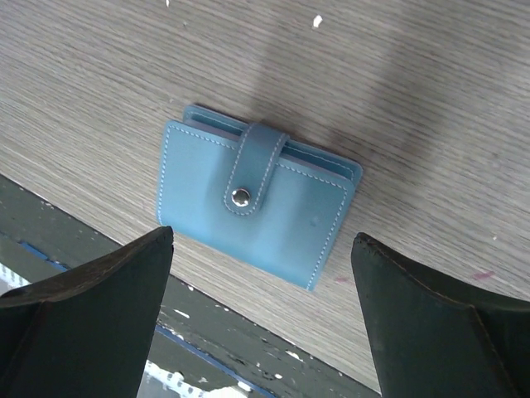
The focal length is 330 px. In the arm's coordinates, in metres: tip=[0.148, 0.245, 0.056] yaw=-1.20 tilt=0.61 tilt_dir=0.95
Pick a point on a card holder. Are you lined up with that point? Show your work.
Card holder: pixel (252, 203)
Where the gripper would land if it went straight down: (277, 217)
Offset right in the image ≈ -0.012 m
Offset up in the image ≈ 0.007 m
Image right, in the arm's axes = (cos(yaw), sin(yaw)) = (cos(-1.20), sin(-1.20)) = (0.362, -0.932)
Image up, in the arm's axes = (-sin(yaw), cos(yaw)) = (0.932, 0.362)
Move = offset right * image right + offset up * image up = -0.012 * (0.362, -0.932) + 0.007 * (0.932, 0.362) = (0.002, 0.014) m
New position = tip + move = (0.148, 0.245) + (0.002, 0.014) = (0.150, 0.259) m
Distance to move = sqrt(0.002^2 + 0.014^2) = 0.014 m
Lined up (within 0.02 m)? 0.014 < 0.02, so yes
